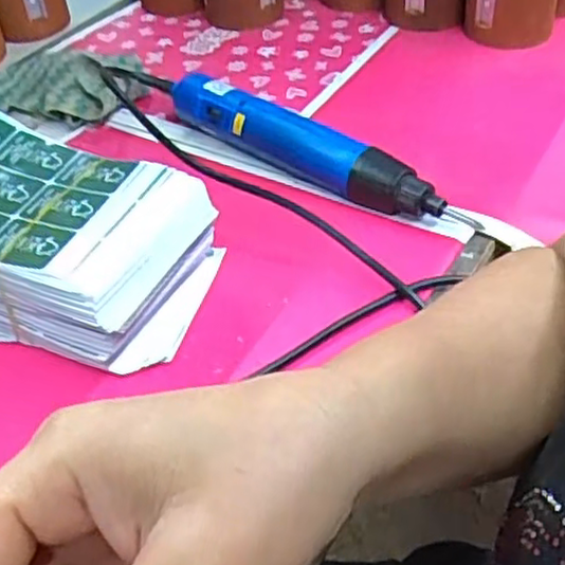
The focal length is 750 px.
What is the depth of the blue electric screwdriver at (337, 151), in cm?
53.8
